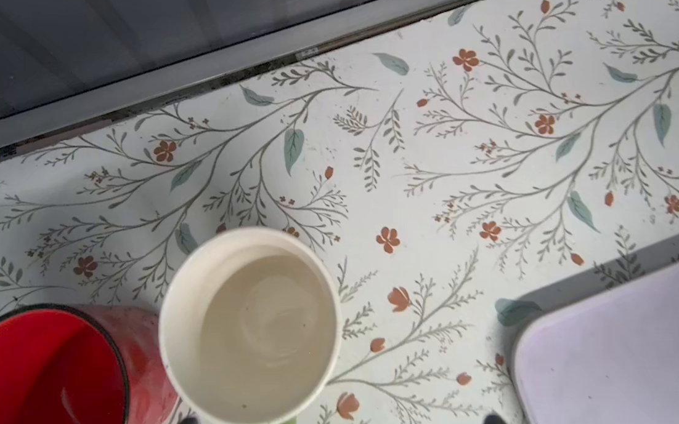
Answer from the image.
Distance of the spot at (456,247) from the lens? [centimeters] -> 29.8
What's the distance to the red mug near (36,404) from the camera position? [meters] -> 0.247
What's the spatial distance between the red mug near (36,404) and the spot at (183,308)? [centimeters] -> 13.2
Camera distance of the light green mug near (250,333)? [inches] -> 11.3
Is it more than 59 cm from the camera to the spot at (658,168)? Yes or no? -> No.
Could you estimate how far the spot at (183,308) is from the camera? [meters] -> 0.198
